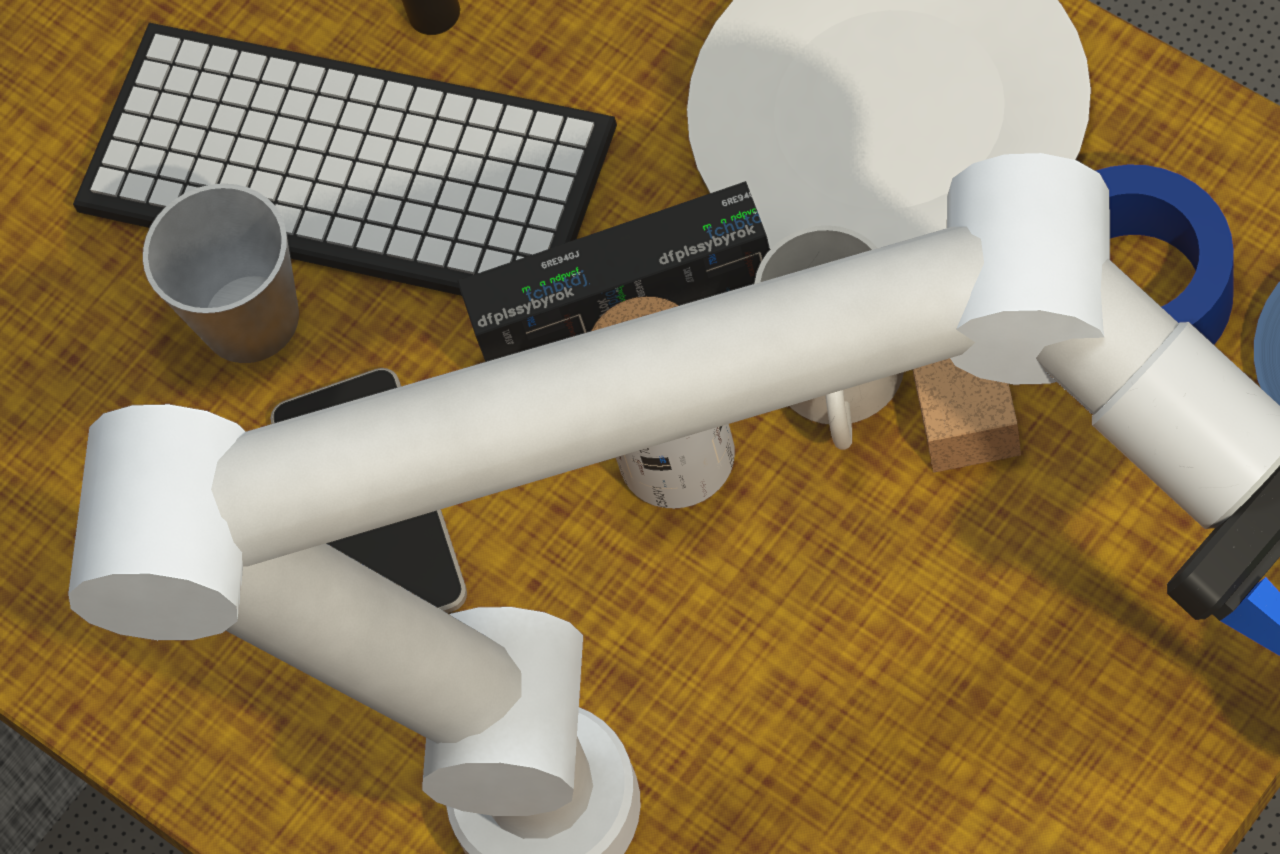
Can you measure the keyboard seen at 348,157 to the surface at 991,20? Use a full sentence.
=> A straight line from the keyboard seen at 348,157 to the surface at 991,20 would be 1.3 ft long.
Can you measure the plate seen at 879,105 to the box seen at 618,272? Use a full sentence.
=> A straight line from the plate seen at 879,105 to the box seen at 618,272 would be 0.7 ft long.
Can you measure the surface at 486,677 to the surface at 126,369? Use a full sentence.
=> A straight line from the surface at 486,677 to the surface at 126,369 would be 1.4 ft long.
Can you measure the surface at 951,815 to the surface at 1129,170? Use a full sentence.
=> A straight line from the surface at 951,815 to the surface at 1129,170 would be 1.3 ft long.
